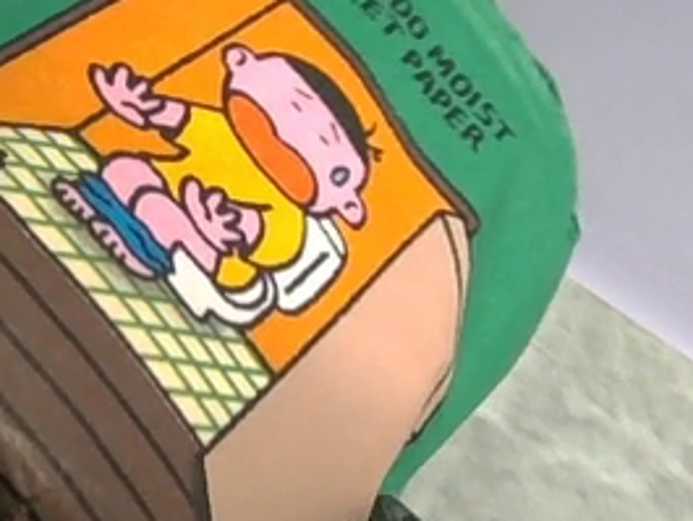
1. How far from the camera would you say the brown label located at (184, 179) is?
0.113m
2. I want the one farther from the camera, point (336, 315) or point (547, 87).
Point (547, 87)
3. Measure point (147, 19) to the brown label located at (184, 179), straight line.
0.021m
